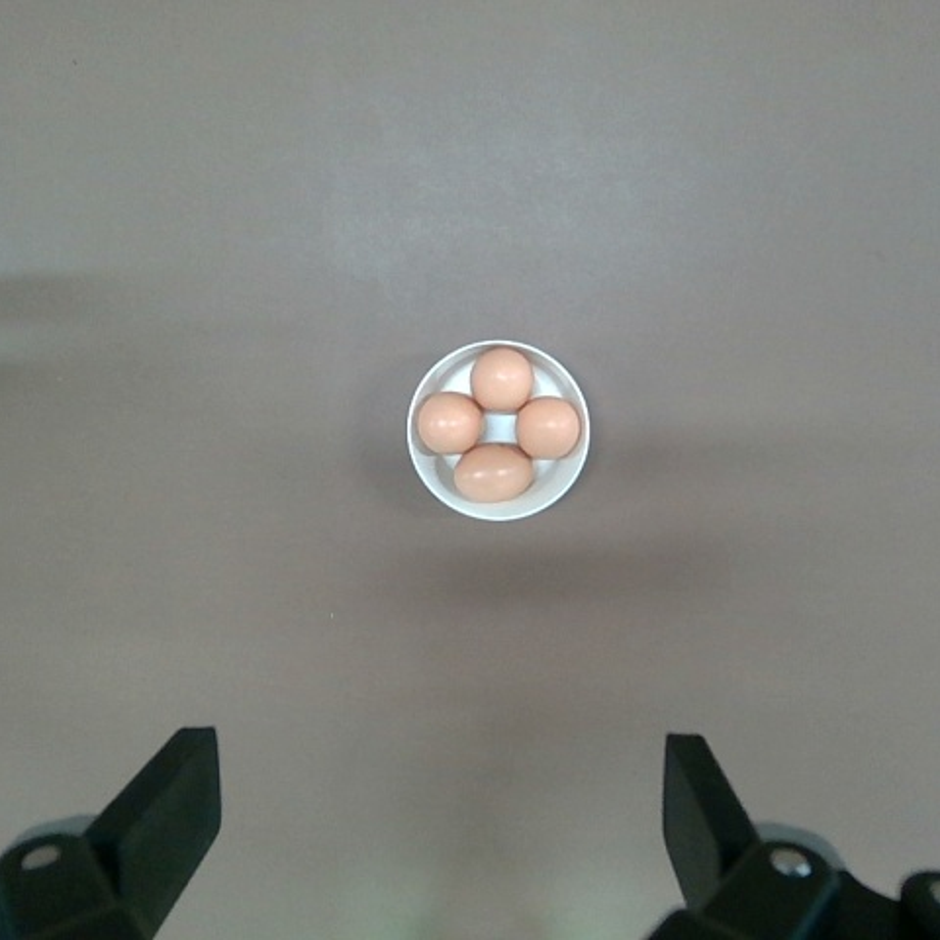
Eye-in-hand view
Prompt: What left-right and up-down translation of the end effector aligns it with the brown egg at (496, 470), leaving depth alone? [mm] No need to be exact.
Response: Right: 13 millimeters and up: 21 millimeters.

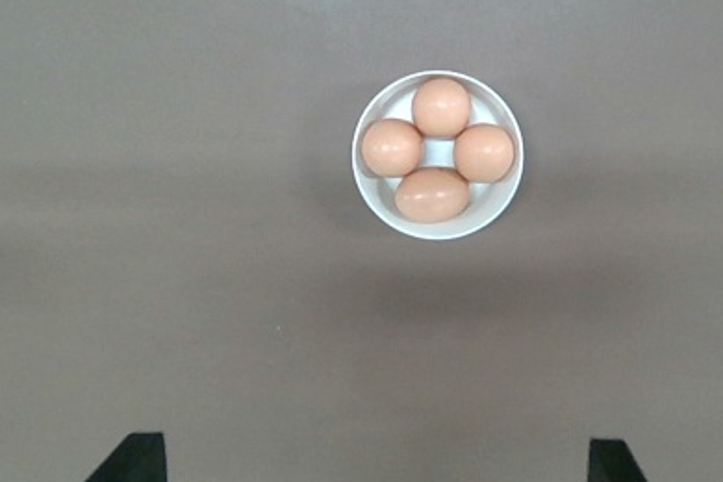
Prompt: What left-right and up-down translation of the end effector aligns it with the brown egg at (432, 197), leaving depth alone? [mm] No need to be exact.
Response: Right: 15 millimeters and up: 16 millimeters.

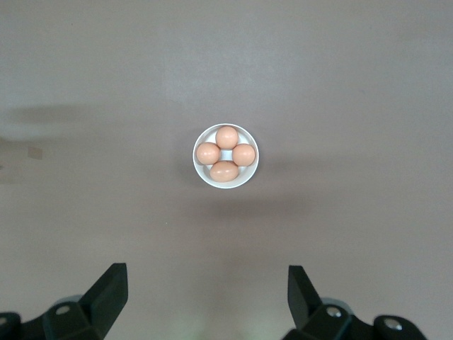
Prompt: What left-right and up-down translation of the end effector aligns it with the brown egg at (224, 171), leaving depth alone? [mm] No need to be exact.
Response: Right: 6 millimeters and up: 19 millimeters.

